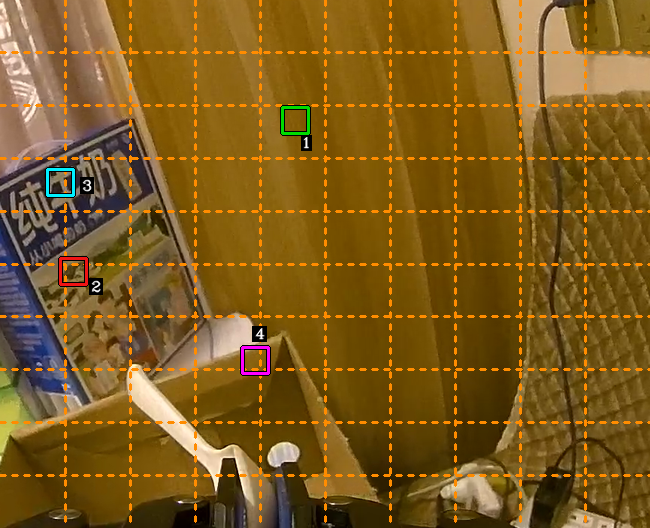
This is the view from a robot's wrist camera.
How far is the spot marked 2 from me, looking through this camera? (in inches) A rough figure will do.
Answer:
21
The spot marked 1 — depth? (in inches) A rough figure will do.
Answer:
26
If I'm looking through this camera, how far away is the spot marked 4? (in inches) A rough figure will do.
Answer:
14
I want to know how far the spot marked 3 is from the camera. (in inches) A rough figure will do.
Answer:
20
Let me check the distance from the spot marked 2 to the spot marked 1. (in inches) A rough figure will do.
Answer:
12
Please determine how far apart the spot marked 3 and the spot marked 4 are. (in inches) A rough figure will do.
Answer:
12
